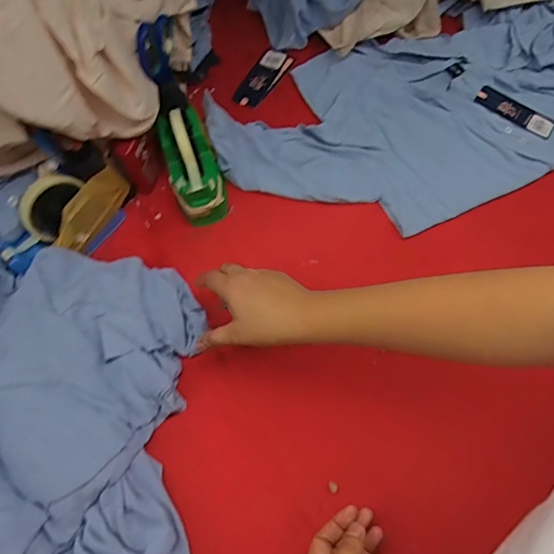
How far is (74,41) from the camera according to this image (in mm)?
452

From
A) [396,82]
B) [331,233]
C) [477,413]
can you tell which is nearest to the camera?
[477,413]

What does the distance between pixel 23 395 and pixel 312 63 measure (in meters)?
0.616

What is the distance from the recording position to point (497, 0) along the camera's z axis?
2.381 ft

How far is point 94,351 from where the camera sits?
1.765 feet

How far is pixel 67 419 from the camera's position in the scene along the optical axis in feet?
1.647

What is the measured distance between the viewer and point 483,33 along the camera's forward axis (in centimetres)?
73.3

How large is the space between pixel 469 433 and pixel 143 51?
59.6 cm

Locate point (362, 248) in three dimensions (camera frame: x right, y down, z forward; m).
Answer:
(0.116, -0.039, 0.627)

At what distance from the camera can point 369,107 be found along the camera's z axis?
703 mm

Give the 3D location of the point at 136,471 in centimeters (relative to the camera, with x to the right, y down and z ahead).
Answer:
(-15.5, 21.5, 51.3)

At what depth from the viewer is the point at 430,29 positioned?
74.0 cm

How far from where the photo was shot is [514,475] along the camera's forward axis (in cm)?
53.4

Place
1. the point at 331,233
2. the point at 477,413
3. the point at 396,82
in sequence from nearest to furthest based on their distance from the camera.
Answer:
the point at 477,413 < the point at 331,233 < the point at 396,82

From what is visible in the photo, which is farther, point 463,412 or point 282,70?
point 282,70

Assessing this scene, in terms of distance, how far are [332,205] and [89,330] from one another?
0.358 metres

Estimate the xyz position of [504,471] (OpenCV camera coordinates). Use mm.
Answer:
(263, 226, 539)

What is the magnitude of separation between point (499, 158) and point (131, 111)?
1.673ft

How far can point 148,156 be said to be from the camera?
635mm

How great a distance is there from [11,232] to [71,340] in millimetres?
168

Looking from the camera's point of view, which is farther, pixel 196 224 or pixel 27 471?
pixel 196 224

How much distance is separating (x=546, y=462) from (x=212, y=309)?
1.386ft

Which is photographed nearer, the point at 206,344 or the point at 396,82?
the point at 206,344
